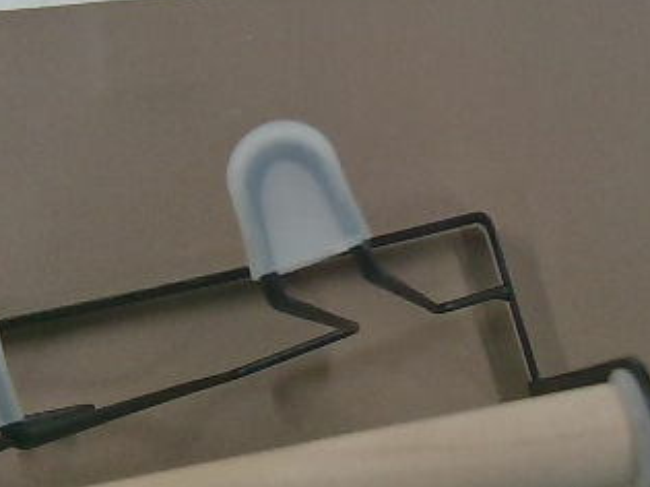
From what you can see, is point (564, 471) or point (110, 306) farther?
point (110, 306)

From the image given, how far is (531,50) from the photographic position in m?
0.327

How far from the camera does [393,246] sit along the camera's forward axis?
0.320 m

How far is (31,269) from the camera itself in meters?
0.333

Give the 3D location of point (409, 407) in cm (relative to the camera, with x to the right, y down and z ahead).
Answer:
(2.8, 5.3, 31.1)

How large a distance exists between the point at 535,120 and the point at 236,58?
10.7cm

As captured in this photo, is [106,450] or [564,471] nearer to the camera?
[564,471]

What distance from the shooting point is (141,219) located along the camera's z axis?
1.089 ft

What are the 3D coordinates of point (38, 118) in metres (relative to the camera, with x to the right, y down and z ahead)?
(-0.101, -0.044, 0.342)

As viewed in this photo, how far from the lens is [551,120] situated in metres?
0.322

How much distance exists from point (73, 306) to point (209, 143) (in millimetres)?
72

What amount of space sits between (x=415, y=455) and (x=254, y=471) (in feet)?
0.075

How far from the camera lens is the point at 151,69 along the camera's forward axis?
1.118 feet

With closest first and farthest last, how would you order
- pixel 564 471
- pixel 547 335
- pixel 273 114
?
pixel 564 471 < pixel 547 335 < pixel 273 114

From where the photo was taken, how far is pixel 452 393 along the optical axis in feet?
1.018

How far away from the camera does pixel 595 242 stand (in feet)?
1.029

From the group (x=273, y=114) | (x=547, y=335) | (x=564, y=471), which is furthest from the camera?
(x=273, y=114)

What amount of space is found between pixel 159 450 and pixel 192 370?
2.8cm

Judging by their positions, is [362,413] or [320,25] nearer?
[362,413]

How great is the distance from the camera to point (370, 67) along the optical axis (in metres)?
0.332

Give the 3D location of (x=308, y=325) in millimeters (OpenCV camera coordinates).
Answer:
(-5, 27, 320)

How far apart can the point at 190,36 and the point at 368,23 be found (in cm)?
6.3
